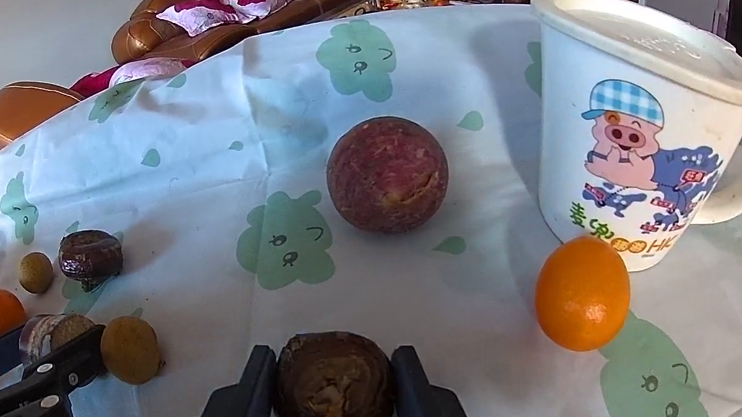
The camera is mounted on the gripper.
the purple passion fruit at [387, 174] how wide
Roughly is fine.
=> Roughly 5 centimetres
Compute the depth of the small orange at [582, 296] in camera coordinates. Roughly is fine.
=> Roughly 10 centimetres
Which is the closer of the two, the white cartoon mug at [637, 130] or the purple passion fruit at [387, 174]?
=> The white cartoon mug
